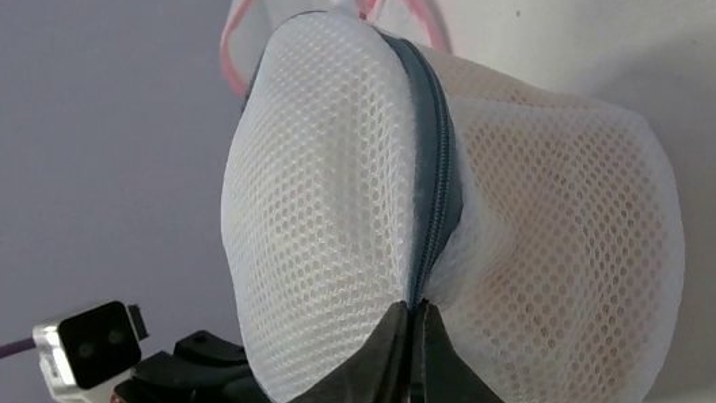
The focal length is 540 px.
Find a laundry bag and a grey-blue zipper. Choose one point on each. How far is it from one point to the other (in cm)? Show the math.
Laundry bag: pixel (400, 171), depth ≈ 14.1 cm
Grey-blue zipper: pixel (437, 182), depth ≈ 13.7 cm
Offset across the image ≈ 1.0 cm
Depth offset = 14.1 - 13.7 = 0.4 cm
Straight-line distance = sqrt(offset across the image^2 + depth offset^2) = sqrt(1.0^2 + 0.4^2) = 1.1 cm
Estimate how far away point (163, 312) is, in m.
0.696
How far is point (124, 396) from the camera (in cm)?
27.2
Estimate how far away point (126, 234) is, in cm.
66.9
